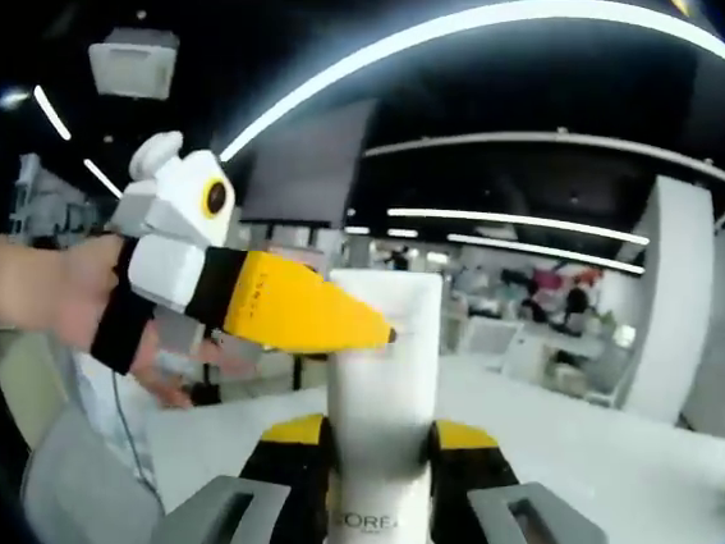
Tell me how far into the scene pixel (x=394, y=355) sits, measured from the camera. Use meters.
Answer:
0.101 meters
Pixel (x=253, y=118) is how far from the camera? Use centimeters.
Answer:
286.6 centimeters
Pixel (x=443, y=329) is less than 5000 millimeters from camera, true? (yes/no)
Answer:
yes
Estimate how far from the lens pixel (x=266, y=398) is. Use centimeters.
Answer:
59.4 centimeters
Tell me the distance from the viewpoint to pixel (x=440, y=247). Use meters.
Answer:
5.015 meters
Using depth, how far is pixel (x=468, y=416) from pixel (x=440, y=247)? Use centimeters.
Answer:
462.9 centimeters
